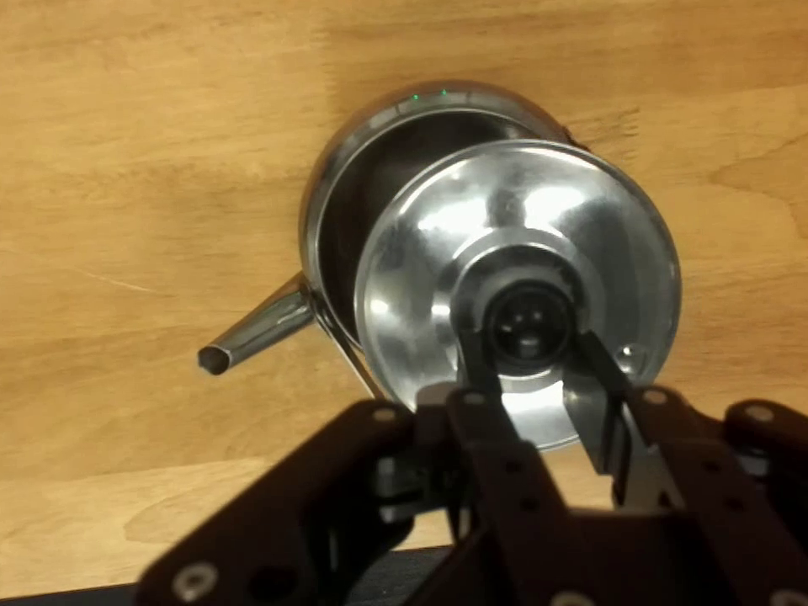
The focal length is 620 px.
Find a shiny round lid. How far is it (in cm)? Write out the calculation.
Pixel: (518, 213)
Endpoints: (357, 284), (674, 250)
Apparent size = sqrt((674 - 357)**2 + (284 - 250)**2) = 319 px
True size ~ 9.0 cm
Distance from the camera = focal length * true size / apparent size = 620 * 9.0 / 319 = 17.5 cm
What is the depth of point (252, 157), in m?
0.27
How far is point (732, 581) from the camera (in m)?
0.07
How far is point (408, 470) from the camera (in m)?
0.12
